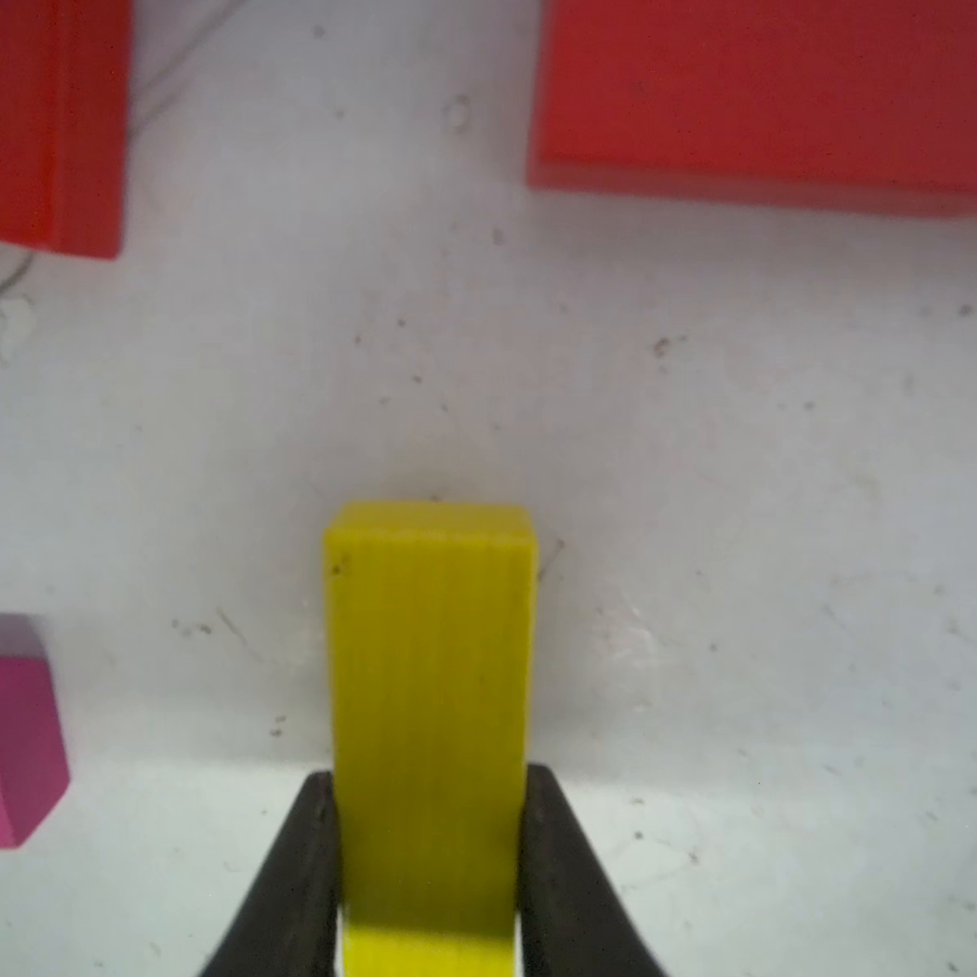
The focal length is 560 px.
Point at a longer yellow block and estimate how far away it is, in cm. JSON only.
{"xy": [430, 572], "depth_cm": 7.3}
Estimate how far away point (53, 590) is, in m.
0.102
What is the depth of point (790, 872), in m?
0.109
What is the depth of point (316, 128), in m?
0.080
